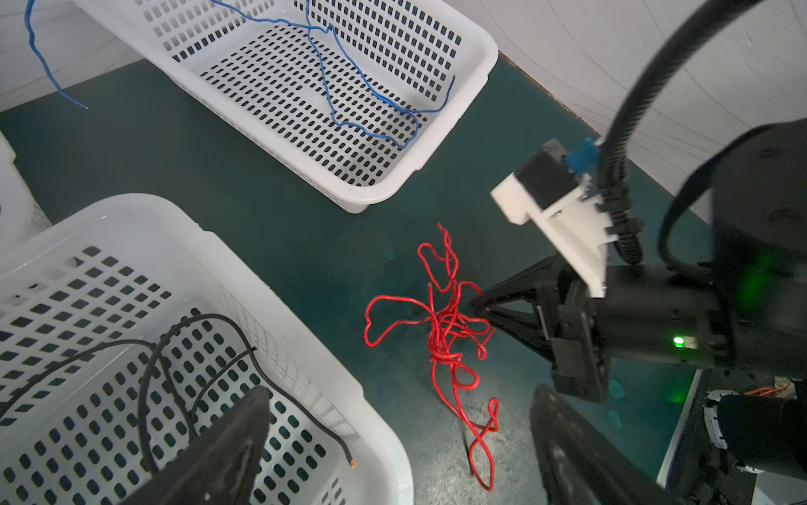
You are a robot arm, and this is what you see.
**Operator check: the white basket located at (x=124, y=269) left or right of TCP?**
left

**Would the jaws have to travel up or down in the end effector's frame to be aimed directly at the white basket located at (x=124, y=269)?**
down

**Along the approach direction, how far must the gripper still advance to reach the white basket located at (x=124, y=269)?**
4.7in

